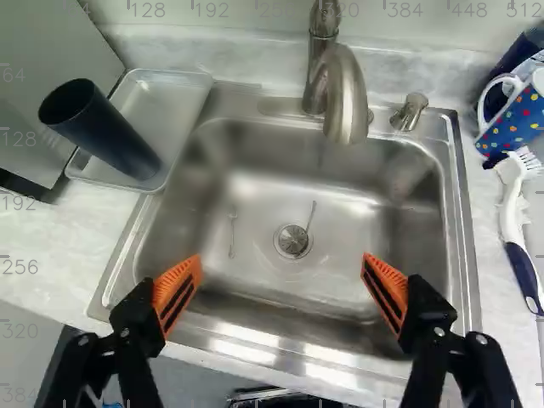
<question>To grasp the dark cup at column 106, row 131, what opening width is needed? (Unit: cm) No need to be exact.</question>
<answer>I'd estimate 8 centimetres.</answer>
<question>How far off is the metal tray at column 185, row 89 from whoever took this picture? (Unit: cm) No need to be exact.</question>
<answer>Looks like 50 centimetres.</answer>
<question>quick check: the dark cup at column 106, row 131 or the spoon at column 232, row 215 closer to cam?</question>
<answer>It looks like the dark cup is nearer.</answer>
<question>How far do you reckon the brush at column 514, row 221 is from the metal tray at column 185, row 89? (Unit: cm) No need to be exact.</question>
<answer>It's about 73 centimetres.</answer>
